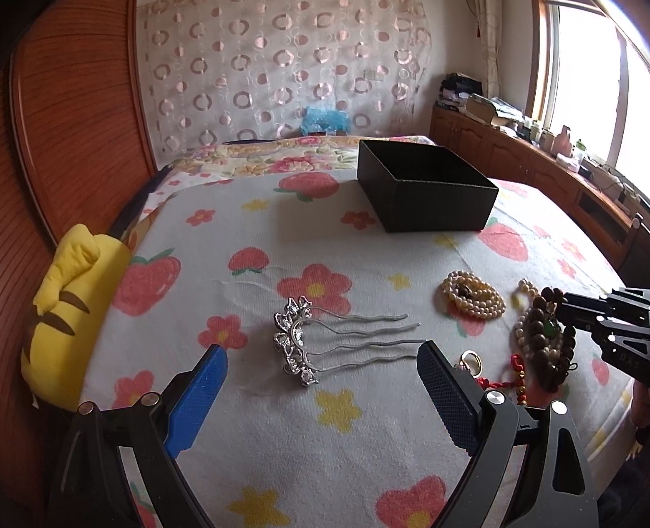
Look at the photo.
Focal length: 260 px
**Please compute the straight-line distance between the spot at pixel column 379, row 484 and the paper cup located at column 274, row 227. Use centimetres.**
no paper cup in this image

